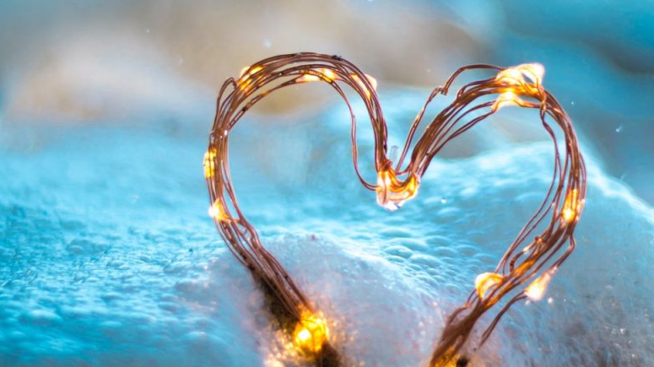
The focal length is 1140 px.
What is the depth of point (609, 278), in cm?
35.6
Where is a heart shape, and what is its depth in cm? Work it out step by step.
Position in the image: (397, 190)
Endpoints: (203, 164), (574, 227)
Size in pixels = √((574 − 203)² + (227 − 164)²) = 376 px
Real size ≈ 10.0 cm
Depth = focal length × real size ÷ size in pixels = 1140 × 10.0 ÷ 376 = 30.3 cm
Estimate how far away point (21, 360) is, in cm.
29.2
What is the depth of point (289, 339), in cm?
31.9
